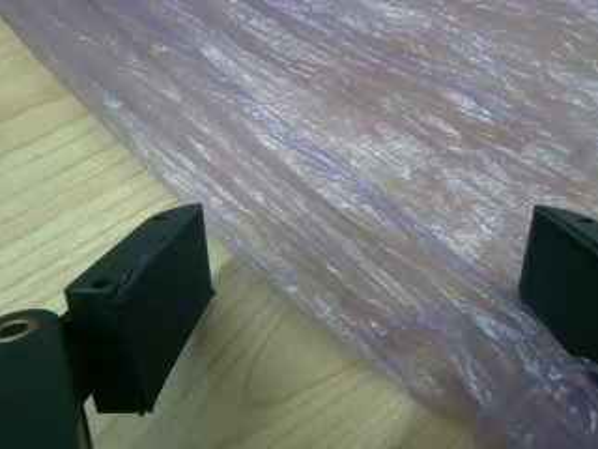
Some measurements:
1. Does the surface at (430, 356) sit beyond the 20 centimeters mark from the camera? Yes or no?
No
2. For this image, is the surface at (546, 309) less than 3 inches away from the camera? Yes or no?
No
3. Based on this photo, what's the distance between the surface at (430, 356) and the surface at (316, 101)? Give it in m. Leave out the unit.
0.11
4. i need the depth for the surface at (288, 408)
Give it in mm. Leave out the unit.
119
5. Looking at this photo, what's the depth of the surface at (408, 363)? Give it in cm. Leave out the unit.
10
